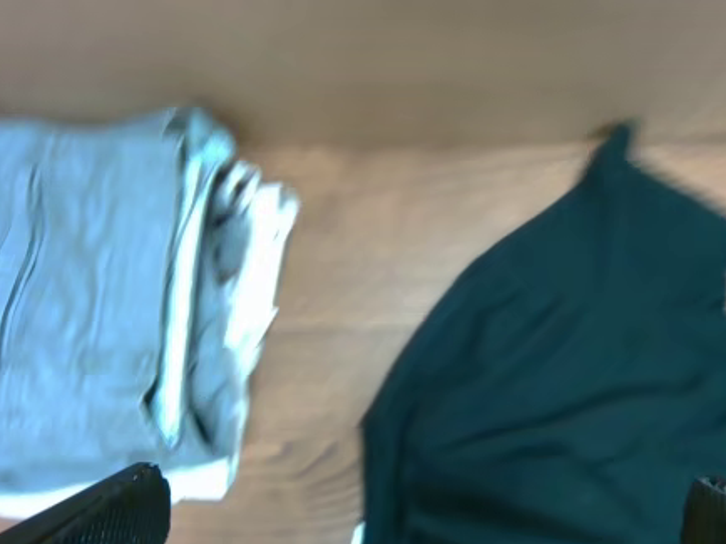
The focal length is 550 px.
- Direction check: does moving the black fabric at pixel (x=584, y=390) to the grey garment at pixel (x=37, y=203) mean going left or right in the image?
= left
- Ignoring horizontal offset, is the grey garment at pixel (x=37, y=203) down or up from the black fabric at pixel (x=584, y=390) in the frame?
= up
